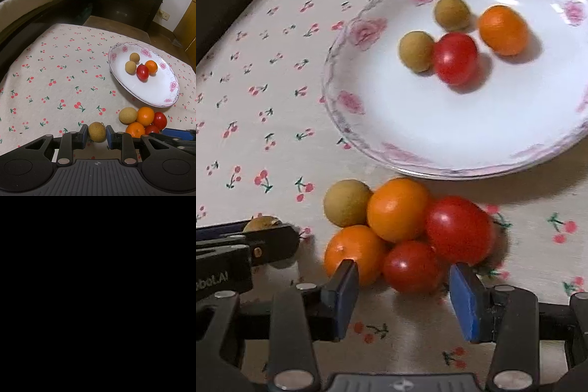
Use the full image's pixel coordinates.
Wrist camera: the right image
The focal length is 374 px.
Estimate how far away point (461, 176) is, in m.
0.176
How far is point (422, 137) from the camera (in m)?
0.226
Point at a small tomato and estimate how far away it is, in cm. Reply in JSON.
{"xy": [412, 266], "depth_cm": 17.9}
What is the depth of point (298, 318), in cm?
7.9
